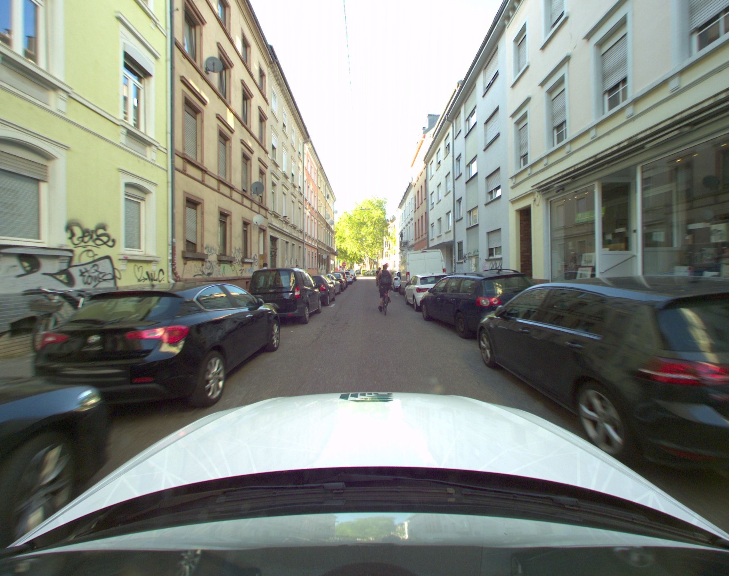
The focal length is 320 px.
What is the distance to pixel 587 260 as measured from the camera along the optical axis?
9.97 meters

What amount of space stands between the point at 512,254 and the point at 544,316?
10300 mm

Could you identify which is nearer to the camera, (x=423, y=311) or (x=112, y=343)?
(x=112, y=343)

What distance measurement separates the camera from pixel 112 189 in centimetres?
754

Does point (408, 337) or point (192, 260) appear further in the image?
point (192, 260)

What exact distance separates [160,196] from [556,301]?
33.9ft

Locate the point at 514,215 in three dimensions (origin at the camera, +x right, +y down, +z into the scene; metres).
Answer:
(5.89, -2.84, 12.69)

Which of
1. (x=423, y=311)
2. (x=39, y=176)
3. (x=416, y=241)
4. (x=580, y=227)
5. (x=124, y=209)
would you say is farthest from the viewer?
(x=416, y=241)

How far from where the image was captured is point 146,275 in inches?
346

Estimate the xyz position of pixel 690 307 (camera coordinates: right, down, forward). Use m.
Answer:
(2.42, 0.14, 2.45)

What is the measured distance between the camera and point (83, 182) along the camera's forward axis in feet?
22.2

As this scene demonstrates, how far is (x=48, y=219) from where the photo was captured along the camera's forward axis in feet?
20.3

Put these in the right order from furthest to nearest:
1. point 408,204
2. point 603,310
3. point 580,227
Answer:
point 408,204 > point 580,227 > point 603,310

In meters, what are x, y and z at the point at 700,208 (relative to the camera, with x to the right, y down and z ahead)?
(11.32, -2.67, 10.92)

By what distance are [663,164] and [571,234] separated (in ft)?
14.3

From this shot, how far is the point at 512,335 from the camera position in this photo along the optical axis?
14.2 feet

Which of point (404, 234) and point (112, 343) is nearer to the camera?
point (112, 343)

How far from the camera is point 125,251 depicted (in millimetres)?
8171

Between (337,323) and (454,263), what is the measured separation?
1373 cm

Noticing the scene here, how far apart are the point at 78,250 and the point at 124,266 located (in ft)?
4.09

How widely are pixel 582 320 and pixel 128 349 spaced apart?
4.50 m

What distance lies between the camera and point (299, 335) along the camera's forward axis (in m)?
7.86

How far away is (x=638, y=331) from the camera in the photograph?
8.29ft
